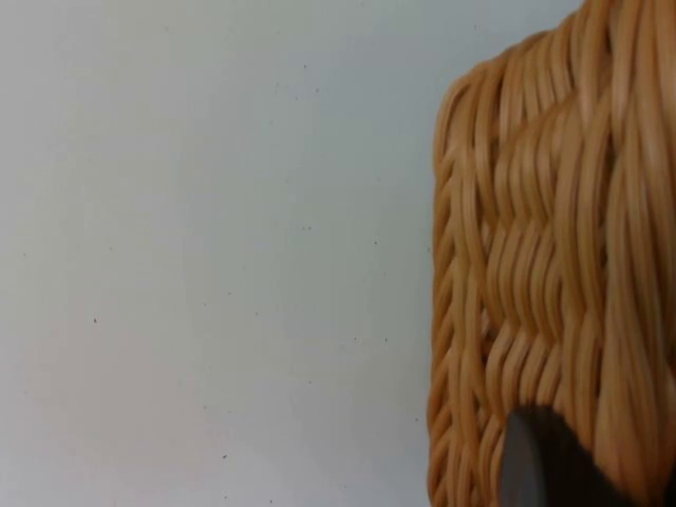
closer to camera: the spot at pixel (212, 264) or the spot at pixel (526, 462)?
the spot at pixel (526, 462)
Depth reading at the spot at pixel (335, 425)?
about 25.7 cm
What's the distance to the spot at pixel (198, 21) from the camera position?
about 22.4 cm
the depth at the spot at pixel (255, 295)?
about 24.1 cm
How far away does the spot at pixel (243, 457) sit from the point where this was shot?
about 24.0 cm
What is the Euclidean distance between the spot at pixel (198, 21) and the spot at pixel (243, 457)?
about 15.6 cm
